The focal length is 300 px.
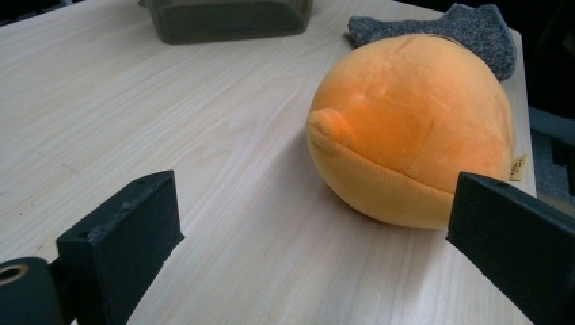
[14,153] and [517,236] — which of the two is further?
[14,153]

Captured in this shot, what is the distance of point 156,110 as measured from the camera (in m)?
0.274

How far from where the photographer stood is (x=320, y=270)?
0.598 feet

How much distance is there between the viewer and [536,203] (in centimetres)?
6.8

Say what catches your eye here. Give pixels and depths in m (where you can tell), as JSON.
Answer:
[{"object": "cloth", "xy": [448, 31]}, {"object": "box", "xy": [231, 16], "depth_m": 0.351}, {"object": "plush", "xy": [414, 127], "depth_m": 0.143}]

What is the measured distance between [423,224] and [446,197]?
28mm

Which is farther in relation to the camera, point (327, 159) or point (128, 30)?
point (128, 30)

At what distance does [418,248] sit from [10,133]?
0.331 meters

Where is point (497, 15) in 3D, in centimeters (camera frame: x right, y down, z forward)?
(24.1, -17.0, 33.5)

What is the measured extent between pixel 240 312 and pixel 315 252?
57 mm

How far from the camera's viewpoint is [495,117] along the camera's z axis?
0.155m

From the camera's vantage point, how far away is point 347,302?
0.170m

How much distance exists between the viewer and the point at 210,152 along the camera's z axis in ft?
0.797

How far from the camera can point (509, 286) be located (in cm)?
7.2

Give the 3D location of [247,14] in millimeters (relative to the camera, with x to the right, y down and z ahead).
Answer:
(-48, -180, 355)

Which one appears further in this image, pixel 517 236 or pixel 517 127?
pixel 517 127

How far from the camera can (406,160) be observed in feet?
0.475

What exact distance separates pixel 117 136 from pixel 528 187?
0.344 metres
